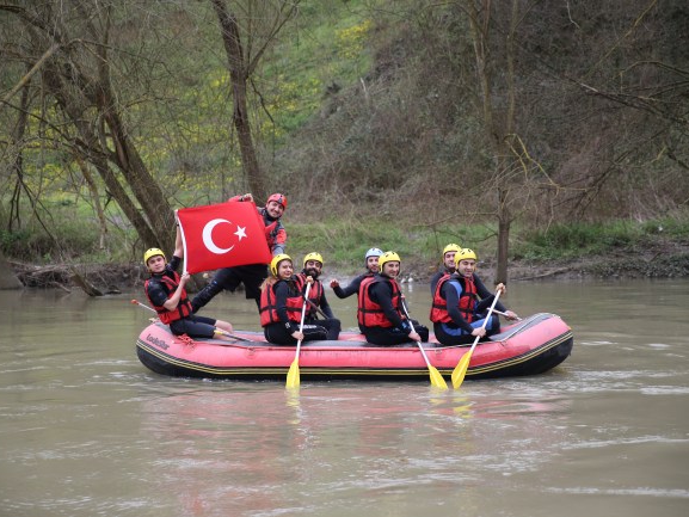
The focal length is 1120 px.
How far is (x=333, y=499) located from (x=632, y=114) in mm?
12710

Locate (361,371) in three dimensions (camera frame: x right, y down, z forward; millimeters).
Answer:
(143, 974, 9649)

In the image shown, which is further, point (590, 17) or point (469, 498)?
point (590, 17)

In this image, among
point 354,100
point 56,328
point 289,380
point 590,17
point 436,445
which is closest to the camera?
point 436,445

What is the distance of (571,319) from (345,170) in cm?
1174

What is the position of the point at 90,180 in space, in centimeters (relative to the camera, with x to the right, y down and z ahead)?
(-335, -102, 1481)

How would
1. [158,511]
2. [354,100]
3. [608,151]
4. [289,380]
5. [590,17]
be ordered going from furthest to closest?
[354,100]
[590,17]
[608,151]
[289,380]
[158,511]

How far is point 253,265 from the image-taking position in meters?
11.9

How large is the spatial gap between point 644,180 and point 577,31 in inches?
152

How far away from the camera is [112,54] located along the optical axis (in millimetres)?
14366

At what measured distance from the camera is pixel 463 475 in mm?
6410

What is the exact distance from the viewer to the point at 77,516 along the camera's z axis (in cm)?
575

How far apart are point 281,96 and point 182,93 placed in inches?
161

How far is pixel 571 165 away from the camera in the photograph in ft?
60.1

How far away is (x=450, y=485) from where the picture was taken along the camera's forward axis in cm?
622

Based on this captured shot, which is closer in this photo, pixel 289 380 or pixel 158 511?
pixel 158 511

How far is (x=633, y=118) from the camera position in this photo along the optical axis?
56.8 ft

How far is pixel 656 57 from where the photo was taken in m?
19.2

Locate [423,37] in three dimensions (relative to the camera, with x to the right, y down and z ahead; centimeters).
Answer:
(166, -465, 2370)

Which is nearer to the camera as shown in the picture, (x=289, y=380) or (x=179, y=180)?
(x=289, y=380)

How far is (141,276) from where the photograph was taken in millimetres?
20447

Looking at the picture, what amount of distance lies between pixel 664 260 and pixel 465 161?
504 centimetres

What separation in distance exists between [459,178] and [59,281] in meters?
8.08
